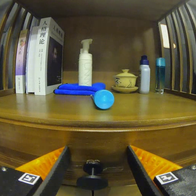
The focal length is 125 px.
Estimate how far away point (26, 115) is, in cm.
15.6
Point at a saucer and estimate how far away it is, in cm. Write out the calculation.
Location: (125, 90)
Edges: (113, 89), (136, 89)
Size in pixels = 136 − 113 = 23 px
Actual size ≈ 7.5 cm
Depth = focal length × actual size ÷ size in pixels = 125 × 7.5 ÷ 23 = 40.8 cm
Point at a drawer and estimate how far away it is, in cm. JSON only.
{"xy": [94, 145], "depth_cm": 14.3}
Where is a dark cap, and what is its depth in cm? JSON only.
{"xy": [144, 61], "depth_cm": 38.0}
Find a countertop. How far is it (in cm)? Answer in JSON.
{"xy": [64, 108], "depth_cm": 20.3}
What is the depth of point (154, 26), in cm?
45.5
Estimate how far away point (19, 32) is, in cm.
30.5
